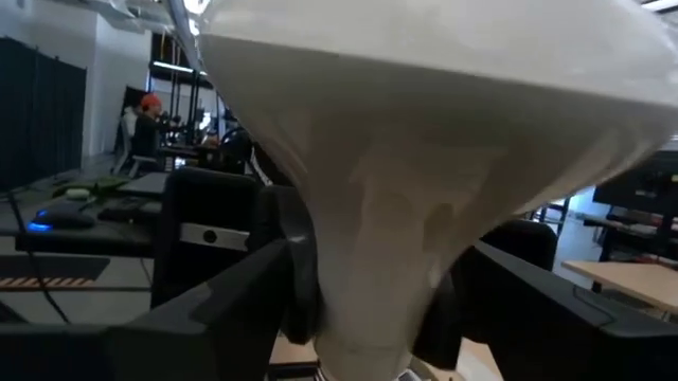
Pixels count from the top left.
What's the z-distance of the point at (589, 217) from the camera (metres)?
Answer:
roughly 2.656 m
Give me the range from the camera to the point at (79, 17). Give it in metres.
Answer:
roughly 4.562 m
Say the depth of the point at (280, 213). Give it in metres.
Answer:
roughly 0.142 m
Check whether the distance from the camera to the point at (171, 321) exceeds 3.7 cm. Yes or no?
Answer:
yes
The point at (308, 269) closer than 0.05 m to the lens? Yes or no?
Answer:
no
